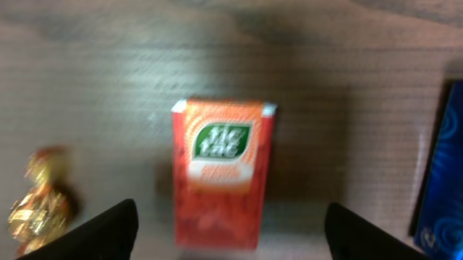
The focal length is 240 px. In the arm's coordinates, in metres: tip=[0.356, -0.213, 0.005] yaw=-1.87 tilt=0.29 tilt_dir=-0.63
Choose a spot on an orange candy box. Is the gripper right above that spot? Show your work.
Orange candy box: at (223, 170)
Where the gripper would land: (226, 214)
Offset right in the picture ≈ -0.002 m
Offset up in the picture ≈ 0.019 m
Picture right, in the arm's axes = (cos(yaw), sin(yaw)) = (cos(-1.87), sin(-1.87)) = (-0.295, -0.956)
Picture up, in the arm's axes = (-sin(yaw), cos(yaw)) = (0.956, -0.295)
Move = offset right × picture right + offset up × picture up = -0.002 × (-0.295, -0.956) + 0.019 × (0.956, -0.295) = (0.019, -0.004) m
Goal = tip + move = (0.356, -0.213) + (0.019, -0.004) = (0.375, -0.217) m
Distance to move = √(0.019² + (-0.004)²) = 0.019 m
Lined up (within 0.02 m)? 0.019 < 0.02, so yes
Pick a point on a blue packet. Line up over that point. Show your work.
Blue packet: at (440, 173)
Where the gripper would land: (226, 214)
Offset right in the picture ≈ 0.091 m
Offset up in the picture ≈ 0.016 m
Picture right, in the arm's axes = (cos(yaw), sin(yaw)) = (cos(-1.87), sin(-1.87)) = (-0.295, -0.956)
Picture up, in the arm's axes = (-sin(yaw), cos(yaw)) = (0.956, -0.295)
Move = offset right × picture right + offset up × picture up = 0.091 × (-0.295, -0.956) + 0.016 × (0.956, -0.295) = (-0.012, -0.092) m
Goal = tip + move = (0.356, -0.213) + (-0.012, -0.092) = (0.344, -0.305) m
Distance to move = √((-0.012)² + (-0.092)²) = 0.093 m
Lined up to begin with (within 0.02 m)? 0.093 ≥ 0.02, so no
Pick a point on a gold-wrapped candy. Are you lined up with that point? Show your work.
Gold-wrapped candy: at (40, 202)
Where the gripper would land: (226, 214)
Offset right in the picture ≈ -0.082 m
Offset up in the picture ≈ 0.003 m
Picture right, in the arm's axes = (cos(yaw), sin(yaw)) = (cos(-1.87), sin(-1.87)) = (-0.295, -0.956)
Picture up, in the arm's axes = (-sin(yaw), cos(yaw)) = (0.956, -0.295)
Move = offset right × picture right + offset up × picture up = -0.082 × (-0.295, -0.956) + 0.003 × (0.956, -0.295) = (0.027, 0.078) m
Goal = tip + move = (0.356, -0.213) + (0.027, 0.078) = (0.383, -0.135) m
Distance to move = √(0.027² + 0.078²) = 0.083 m
Lined up (within 0.02 m)? 0.083 ≥ 0.02, so no
